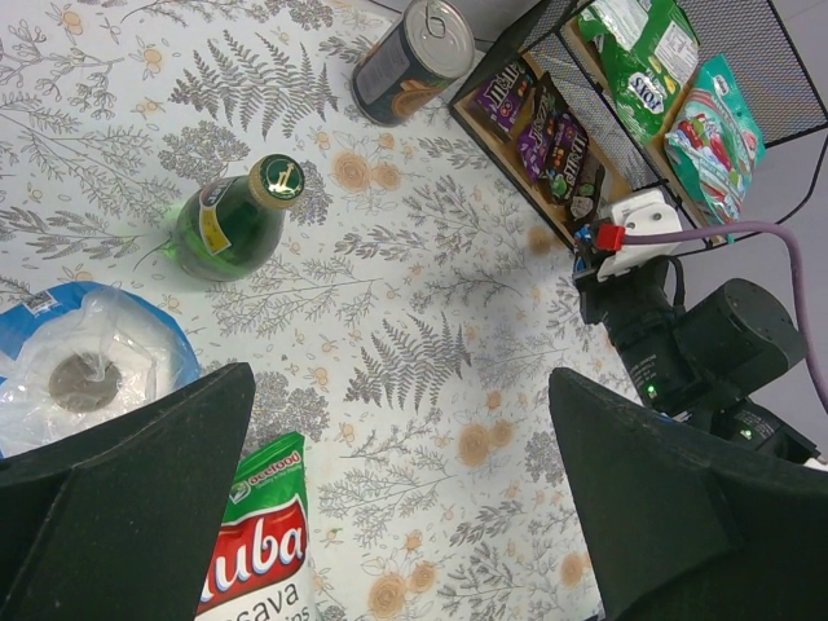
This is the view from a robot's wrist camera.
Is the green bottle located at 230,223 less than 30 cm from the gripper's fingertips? Yes.
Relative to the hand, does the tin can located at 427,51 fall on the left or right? right
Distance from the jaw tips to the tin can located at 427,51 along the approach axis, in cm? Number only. 36.6
